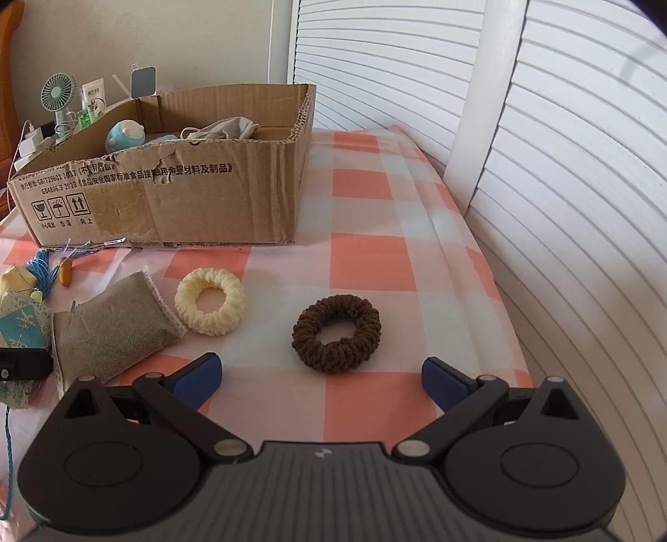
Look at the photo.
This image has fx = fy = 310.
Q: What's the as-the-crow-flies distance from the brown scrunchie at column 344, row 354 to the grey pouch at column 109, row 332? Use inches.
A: 5.1 in.
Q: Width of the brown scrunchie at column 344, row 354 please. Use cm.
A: 4.5 cm.
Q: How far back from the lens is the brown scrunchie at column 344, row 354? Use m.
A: 0.147 m.
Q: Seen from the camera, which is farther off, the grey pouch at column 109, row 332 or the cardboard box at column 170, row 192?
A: The cardboard box.
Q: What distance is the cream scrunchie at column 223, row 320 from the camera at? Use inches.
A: 6.3 in.
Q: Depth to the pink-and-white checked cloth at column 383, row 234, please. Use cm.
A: 23.4 cm.
